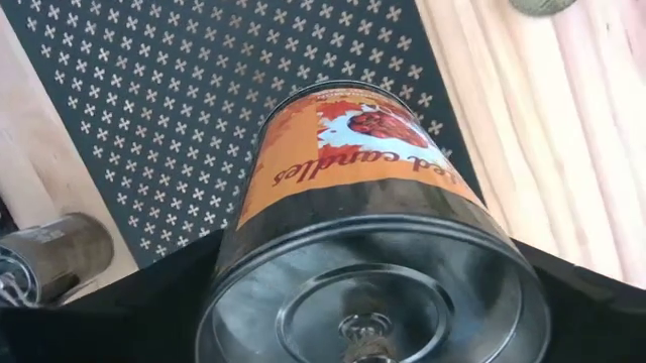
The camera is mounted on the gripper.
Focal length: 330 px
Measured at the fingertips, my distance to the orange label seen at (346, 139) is 1.5 inches.
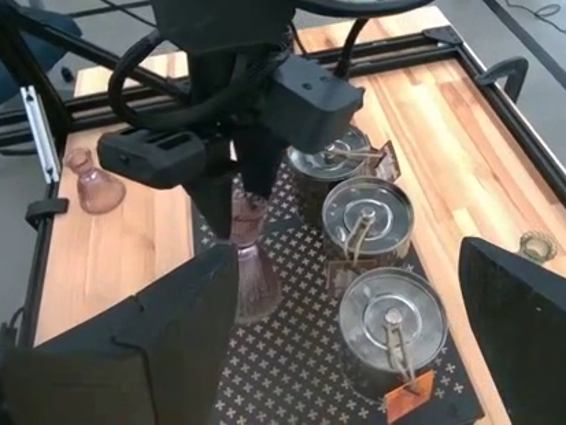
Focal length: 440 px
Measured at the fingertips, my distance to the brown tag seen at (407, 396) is 9.1 inches.
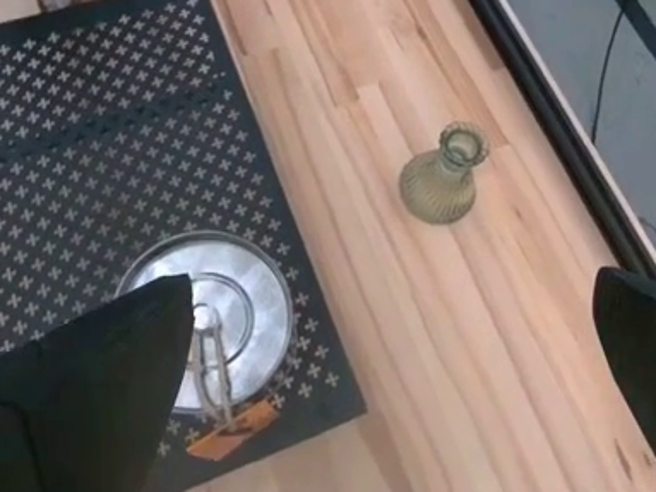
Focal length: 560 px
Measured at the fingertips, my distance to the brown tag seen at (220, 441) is 6.3 inches.
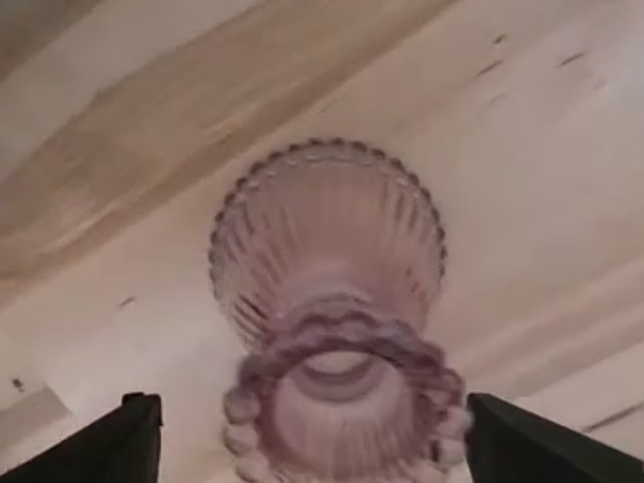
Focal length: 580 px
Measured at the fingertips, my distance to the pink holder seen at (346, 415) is 0.6 inches.
